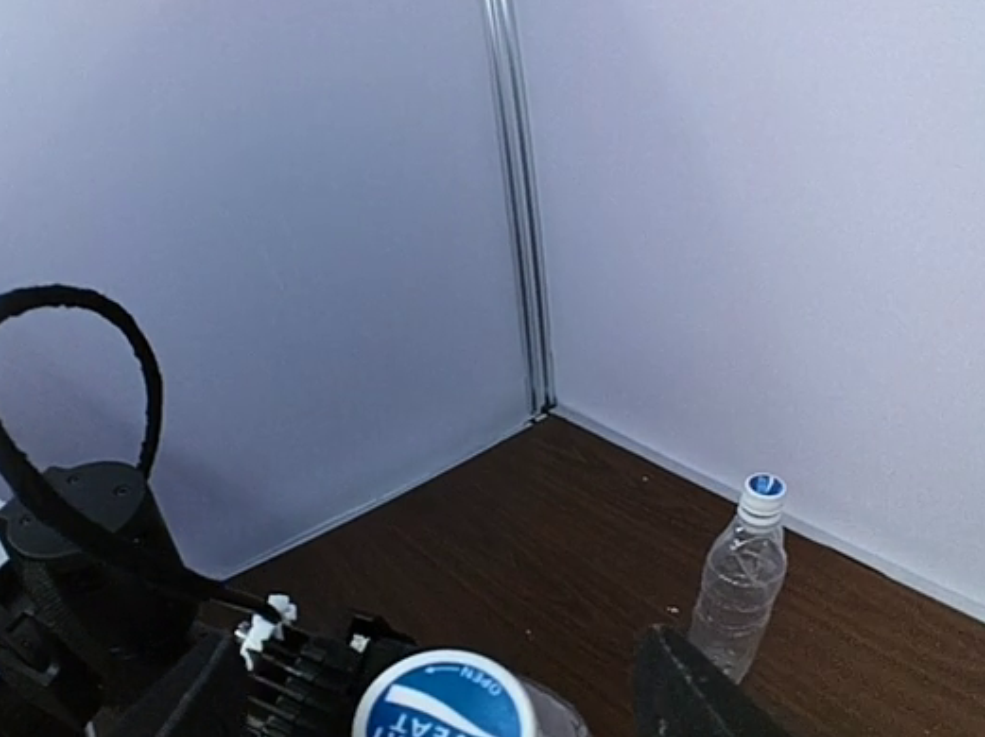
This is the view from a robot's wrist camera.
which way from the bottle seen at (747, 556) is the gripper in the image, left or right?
left
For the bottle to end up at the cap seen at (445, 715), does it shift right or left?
left
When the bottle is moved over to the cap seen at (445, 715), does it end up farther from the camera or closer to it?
closer
